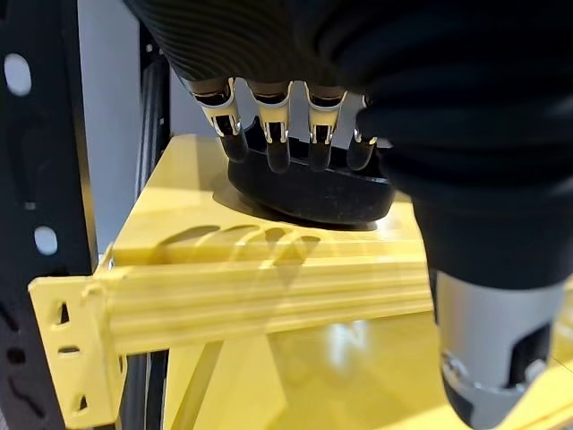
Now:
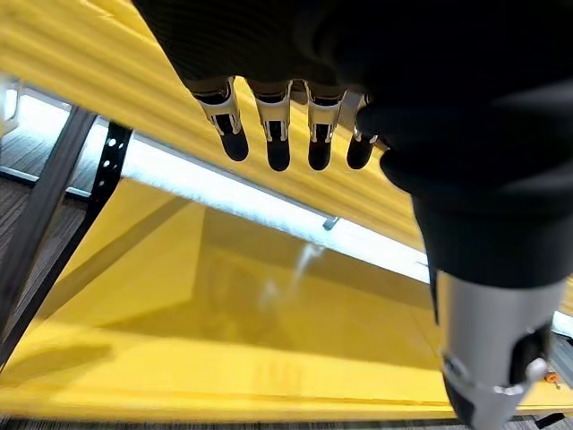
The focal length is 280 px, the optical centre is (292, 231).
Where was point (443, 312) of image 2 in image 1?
on the gripper
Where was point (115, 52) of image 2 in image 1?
[220, 287]
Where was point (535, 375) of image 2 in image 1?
on the gripper
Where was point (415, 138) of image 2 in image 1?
on the gripper
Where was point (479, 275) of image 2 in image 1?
on the gripper
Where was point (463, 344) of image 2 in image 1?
on the gripper
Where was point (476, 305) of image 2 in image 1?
on the gripper
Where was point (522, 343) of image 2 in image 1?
on the gripper
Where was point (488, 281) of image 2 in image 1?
on the gripper
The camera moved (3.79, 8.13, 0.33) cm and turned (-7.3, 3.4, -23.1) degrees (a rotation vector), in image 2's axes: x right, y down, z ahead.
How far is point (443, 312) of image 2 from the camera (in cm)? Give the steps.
In image 1: it moves with the camera, so can't triangulate
Depth by eye: about 7.3 cm
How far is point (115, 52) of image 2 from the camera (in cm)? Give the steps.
In image 1: (220, 287)
Lens distortion: small
With the camera's turn undone = (220, 287) rotated by (7.3, -3.4, 23.1) degrees = (194, 216)
Parallax in y = 216 - 52 = 164 px
Pixels from centre = 216 - 231 = -15 px
Depth = (focal length * move down - pixels from centre * move ahead) / parallax = (280 * 8.13 - (-15) * 0.33) / 164 = (2276.4 - (-4.95)) / 164 = 2281.35 / 164 = 13.9 cm
